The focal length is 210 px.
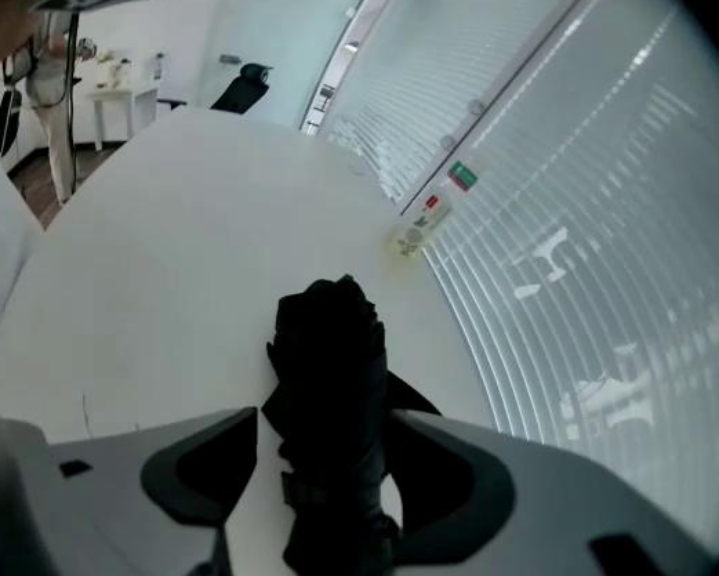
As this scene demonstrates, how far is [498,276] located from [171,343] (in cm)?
46.9

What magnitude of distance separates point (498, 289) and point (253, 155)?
54.5cm

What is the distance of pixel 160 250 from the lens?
0.174 meters

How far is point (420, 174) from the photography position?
0.450 m

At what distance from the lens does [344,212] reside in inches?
15.43

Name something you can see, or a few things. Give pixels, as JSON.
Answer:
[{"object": "black folded umbrella", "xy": [331, 373]}]

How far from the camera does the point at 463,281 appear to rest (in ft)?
1.296

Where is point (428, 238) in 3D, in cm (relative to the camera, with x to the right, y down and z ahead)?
(11.4, -8.3, 33.9)

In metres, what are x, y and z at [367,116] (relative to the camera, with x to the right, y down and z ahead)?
(0.048, -0.692, 0.732)

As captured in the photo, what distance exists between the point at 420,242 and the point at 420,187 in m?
0.189

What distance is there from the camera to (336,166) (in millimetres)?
516

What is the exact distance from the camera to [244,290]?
0.203 metres

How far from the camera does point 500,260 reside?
0.347 m

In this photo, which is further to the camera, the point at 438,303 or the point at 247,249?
the point at 438,303

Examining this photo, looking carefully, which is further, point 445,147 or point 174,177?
point 445,147

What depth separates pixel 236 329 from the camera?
0.578 ft

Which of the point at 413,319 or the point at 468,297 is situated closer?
the point at 413,319

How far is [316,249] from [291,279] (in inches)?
2.82
